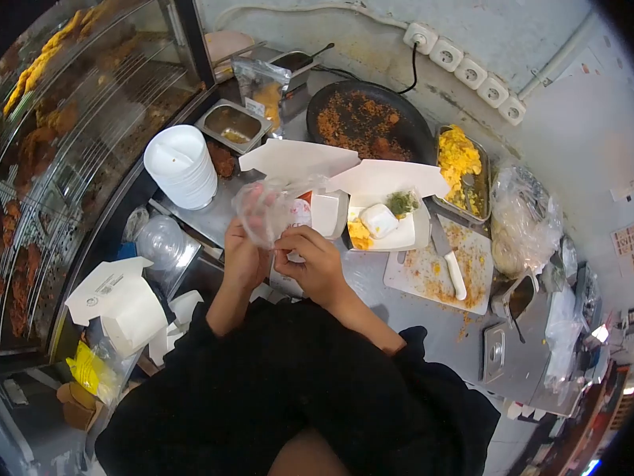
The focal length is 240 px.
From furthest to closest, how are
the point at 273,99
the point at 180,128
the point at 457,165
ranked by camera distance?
the point at 457,165
the point at 273,99
the point at 180,128

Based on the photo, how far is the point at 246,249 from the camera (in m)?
0.295

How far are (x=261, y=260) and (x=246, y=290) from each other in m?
0.045

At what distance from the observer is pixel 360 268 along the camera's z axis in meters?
0.566

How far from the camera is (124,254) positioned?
0.461 m

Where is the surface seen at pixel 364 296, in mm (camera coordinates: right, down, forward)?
(110, 134, 548)

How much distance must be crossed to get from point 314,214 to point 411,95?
1.743ft

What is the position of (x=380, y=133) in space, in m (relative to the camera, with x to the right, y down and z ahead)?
(0.181, -0.289, 0.621)

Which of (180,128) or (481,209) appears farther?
(481,209)

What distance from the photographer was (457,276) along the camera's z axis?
0.559m

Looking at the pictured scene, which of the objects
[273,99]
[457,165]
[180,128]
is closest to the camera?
[180,128]

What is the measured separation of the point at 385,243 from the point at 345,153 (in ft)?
0.797

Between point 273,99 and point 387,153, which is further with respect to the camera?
point 387,153

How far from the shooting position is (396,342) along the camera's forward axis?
0.338 metres

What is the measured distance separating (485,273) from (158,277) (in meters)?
0.890

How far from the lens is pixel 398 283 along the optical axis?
560mm

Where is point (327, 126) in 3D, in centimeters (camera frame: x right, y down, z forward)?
(3.1, -28.4, 58.1)

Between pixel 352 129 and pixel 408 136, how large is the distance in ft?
0.561

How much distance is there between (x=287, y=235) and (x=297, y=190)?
0.076 m

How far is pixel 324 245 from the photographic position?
29.0 centimetres

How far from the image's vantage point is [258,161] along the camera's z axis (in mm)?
481

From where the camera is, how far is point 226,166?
564mm
